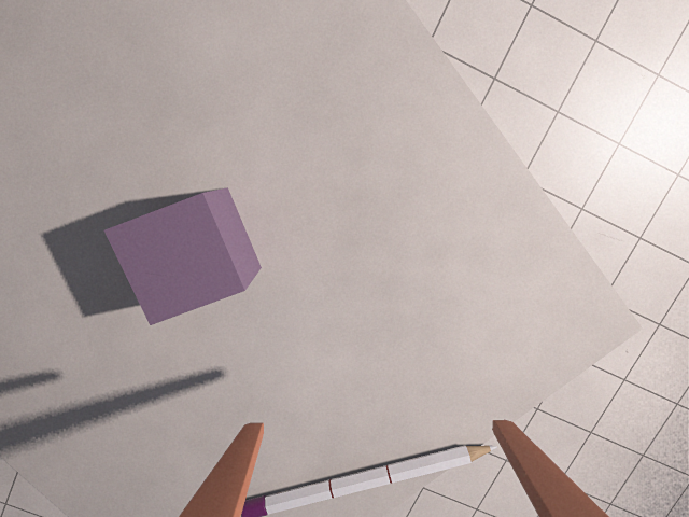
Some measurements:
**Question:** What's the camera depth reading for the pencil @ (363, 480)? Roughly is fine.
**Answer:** 24 centimeters

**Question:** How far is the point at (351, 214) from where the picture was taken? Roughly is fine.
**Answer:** 22 centimeters

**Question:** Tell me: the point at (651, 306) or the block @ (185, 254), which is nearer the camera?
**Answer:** The block @ (185, 254)

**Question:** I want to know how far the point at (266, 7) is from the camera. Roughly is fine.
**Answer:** 20 centimeters

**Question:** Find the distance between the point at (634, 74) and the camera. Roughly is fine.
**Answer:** 21 centimeters

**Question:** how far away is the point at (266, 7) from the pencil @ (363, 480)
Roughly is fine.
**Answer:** 24 centimeters

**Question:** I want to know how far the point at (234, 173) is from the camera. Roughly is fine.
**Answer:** 21 centimeters

